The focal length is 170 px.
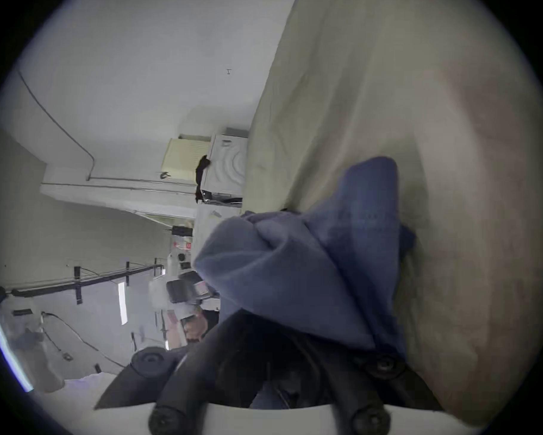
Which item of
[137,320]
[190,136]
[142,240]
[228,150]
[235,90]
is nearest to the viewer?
[235,90]

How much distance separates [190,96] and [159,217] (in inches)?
116.98

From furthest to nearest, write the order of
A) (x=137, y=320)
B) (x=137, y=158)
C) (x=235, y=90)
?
(x=137, y=320), (x=137, y=158), (x=235, y=90)

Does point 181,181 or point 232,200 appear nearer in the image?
point 232,200

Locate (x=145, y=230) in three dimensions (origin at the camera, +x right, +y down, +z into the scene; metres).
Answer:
(-4.057, 0.406, 4.476)

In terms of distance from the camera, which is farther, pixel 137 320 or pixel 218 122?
pixel 137 320

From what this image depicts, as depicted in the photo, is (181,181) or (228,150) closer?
(228,150)

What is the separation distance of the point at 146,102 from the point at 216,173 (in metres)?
0.98

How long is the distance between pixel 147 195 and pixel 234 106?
1.68 m

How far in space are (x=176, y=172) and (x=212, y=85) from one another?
0.89 metres

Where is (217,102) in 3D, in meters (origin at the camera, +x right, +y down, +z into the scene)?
(-0.436, -0.930, 1.125)

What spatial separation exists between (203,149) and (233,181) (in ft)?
1.86

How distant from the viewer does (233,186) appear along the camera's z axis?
51.18 inches

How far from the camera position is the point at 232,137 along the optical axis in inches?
54.55

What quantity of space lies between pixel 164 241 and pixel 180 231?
461.1 cm

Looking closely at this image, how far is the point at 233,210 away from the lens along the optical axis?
1.26 m

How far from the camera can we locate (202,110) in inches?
47.44

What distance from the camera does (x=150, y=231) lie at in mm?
4596

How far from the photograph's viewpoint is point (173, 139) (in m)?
1.45

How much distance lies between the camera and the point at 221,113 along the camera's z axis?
1258 millimetres

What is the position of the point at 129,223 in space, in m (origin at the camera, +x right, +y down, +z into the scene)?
(-4.434, 0.185, 4.061)

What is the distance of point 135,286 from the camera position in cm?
343.1

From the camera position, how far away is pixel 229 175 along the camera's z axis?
1310 mm
